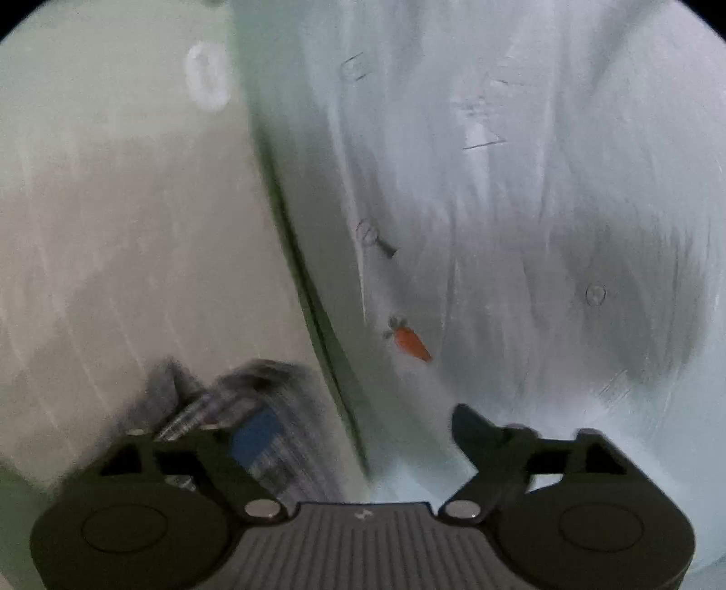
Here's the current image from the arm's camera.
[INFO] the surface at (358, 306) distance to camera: 45.8 centimetres
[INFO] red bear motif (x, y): no red bear motif visible
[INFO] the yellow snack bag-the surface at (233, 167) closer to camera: not in frame
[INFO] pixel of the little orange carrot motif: (410, 342)
